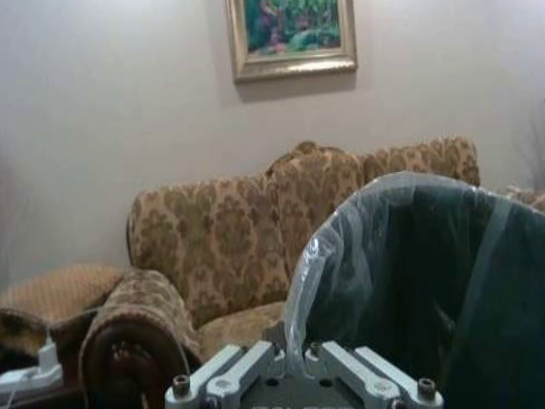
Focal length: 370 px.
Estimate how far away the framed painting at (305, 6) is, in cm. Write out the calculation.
True span: about 78.8 cm
Edge pixels: (228, 12), (352, 3)
Apparent span = sqrt((352 - 228)^2 + (12 - 3)^2) = 124 px
Distance = focal length * true span / apparent span = 370 * 78.8 / 124 = 235.1 cm
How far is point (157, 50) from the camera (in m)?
2.036
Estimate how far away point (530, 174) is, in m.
2.744
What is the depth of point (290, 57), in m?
2.235
